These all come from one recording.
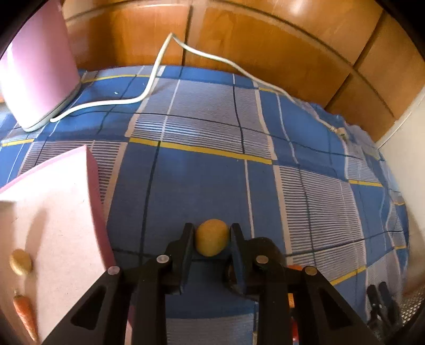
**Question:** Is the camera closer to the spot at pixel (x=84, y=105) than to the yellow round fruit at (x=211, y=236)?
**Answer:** no

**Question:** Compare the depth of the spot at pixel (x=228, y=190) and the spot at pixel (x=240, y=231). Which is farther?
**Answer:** the spot at pixel (x=228, y=190)

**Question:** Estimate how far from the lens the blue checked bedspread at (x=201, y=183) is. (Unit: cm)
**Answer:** around 15.2 centimetres

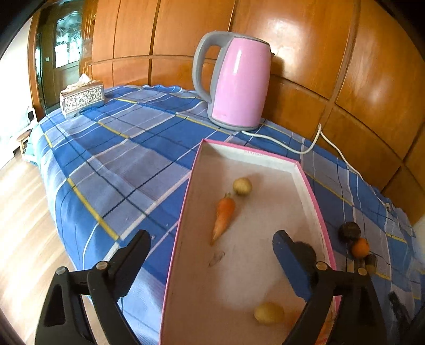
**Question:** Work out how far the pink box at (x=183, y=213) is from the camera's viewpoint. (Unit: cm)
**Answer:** around 17.2 centimetres

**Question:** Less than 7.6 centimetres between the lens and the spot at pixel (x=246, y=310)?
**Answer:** no

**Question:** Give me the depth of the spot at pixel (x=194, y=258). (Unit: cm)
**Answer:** around 16.0 centimetres

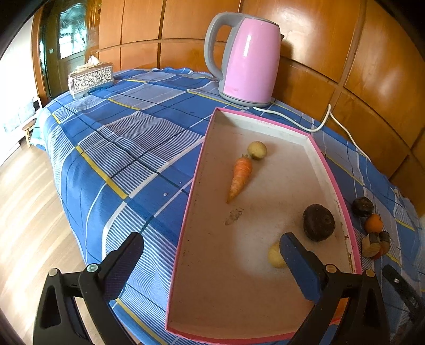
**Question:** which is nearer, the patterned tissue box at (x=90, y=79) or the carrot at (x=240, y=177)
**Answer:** the carrot

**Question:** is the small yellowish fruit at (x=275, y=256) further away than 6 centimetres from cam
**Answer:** yes

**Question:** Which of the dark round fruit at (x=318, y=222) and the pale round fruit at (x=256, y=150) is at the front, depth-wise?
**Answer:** the dark round fruit

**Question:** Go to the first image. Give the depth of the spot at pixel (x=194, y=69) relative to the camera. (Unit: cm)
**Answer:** around 24.7 centimetres

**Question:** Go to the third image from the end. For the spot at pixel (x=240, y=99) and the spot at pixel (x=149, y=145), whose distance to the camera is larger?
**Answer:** the spot at pixel (x=240, y=99)

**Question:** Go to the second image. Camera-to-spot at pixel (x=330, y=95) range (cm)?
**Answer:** around 34.6 centimetres

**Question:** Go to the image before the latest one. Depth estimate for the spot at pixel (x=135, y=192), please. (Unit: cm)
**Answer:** around 20.9 centimetres

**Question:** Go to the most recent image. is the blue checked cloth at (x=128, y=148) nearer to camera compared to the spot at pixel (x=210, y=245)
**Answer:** no

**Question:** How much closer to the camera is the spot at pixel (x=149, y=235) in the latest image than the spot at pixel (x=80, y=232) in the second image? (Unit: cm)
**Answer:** 2.1 centimetres

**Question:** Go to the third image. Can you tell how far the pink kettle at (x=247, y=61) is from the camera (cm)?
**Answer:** around 28.3 centimetres

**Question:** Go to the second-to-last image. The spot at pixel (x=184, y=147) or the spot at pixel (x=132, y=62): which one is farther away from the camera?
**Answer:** the spot at pixel (x=132, y=62)

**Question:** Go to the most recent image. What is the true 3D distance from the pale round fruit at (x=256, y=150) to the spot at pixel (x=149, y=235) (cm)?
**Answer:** around 16.7 centimetres

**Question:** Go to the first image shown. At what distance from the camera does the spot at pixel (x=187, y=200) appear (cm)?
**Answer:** around 14.1 centimetres

